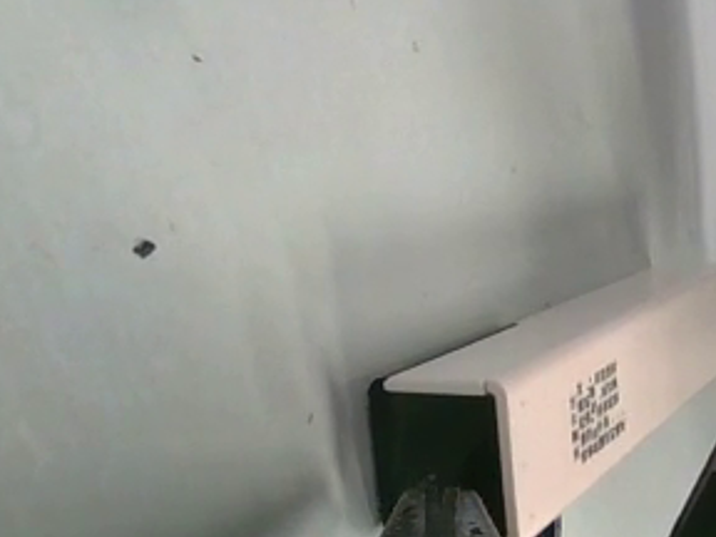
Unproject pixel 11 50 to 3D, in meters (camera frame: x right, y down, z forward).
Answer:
(-0.037, -0.023, 0.110)

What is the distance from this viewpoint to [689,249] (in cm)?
31.9

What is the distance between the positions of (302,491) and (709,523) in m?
0.25

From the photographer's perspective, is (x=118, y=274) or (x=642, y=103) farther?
(x=642, y=103)

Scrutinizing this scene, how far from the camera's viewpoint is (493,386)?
0.15 m

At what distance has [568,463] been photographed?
166mm

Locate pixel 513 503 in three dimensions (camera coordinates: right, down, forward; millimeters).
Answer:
(24, 37, 149)

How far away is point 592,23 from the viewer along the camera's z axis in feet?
0.82

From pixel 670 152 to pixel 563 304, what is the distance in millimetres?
106

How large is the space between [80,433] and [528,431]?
7.1 centimetres

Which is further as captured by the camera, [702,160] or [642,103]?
[702,160]

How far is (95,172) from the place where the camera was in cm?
11.9

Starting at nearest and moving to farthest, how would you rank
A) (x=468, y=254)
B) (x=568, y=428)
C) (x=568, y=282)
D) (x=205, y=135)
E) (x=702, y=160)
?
(x=205, y=135) → (x=568, y=428) → (x=468, y=254) → (x=568, y=282) → (x=702, y=160)

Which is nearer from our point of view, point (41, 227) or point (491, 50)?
point (41, 227)

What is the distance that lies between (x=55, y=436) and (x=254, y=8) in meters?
0.07

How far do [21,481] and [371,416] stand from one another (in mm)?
66

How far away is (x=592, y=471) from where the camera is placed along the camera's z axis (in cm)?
17.5

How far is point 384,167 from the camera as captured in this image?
169 mm

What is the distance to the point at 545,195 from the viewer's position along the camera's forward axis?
224mm

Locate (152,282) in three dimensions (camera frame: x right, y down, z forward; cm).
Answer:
(-2.5, 0.2, 12.5)

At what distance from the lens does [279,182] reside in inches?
5.75

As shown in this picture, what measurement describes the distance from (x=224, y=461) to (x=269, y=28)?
0.06m

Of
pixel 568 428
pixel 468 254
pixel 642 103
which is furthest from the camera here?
pixel 642 103
